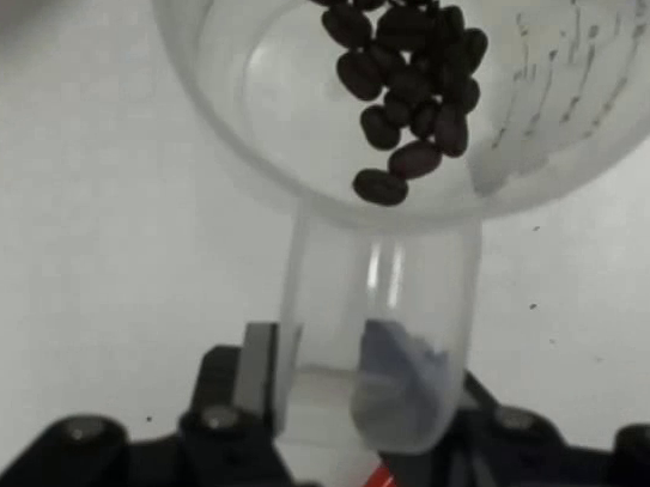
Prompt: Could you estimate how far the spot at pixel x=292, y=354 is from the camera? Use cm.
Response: approx. 15.1 centimetres

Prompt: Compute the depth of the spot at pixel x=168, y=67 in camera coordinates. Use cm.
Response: approx. 29.2 centimetres

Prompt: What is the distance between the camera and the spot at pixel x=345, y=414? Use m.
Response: approx. 0.147 metres

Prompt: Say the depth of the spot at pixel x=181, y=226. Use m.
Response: approx. 0.286 metres

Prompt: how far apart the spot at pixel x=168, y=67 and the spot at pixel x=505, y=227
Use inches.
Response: approx. 4.7 inches

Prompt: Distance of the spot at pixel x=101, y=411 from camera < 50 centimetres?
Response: yep

